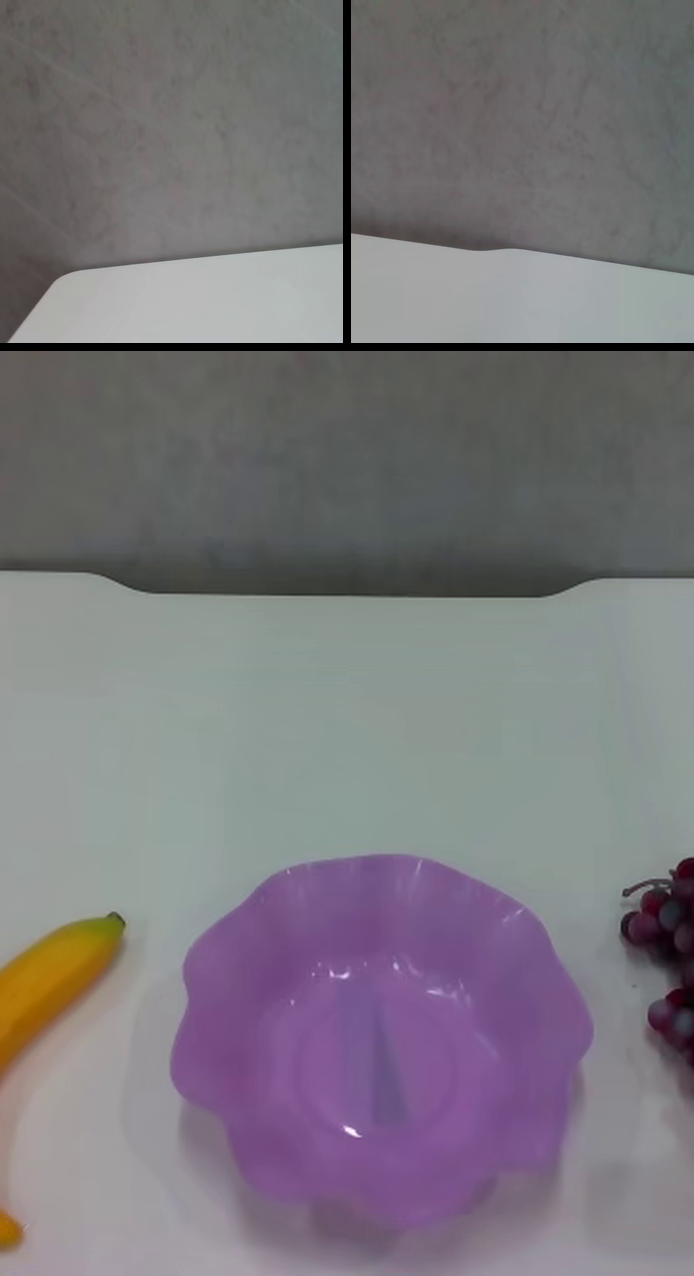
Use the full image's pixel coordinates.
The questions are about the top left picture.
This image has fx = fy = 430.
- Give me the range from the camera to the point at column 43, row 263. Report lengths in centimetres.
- ~54.1 centimetres
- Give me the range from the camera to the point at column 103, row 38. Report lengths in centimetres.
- ~48.0 centimetres
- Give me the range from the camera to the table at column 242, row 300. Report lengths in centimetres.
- ~41.8 centimetres
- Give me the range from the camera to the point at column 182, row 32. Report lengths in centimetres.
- ~47.7 centimetres
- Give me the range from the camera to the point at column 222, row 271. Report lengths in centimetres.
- ~48.5 centimetres
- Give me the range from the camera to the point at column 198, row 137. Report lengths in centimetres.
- ~50.3 centimetres
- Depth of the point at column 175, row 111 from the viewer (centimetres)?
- ~49.7 centimetres
